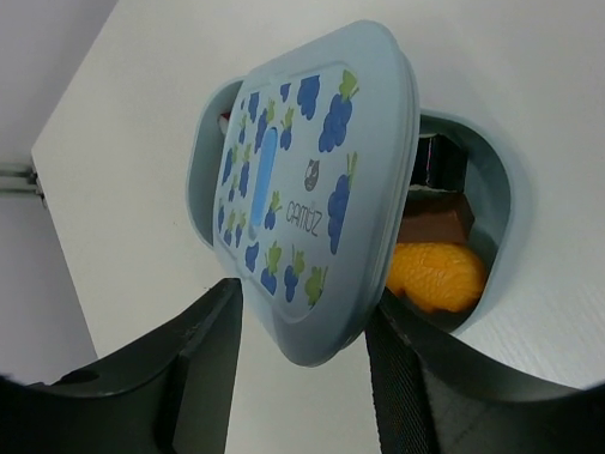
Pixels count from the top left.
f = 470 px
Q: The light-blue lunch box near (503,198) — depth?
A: 21.4 cm.
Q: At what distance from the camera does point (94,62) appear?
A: 43.5 cm.
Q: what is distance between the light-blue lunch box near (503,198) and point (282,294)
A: 12.7 cm.
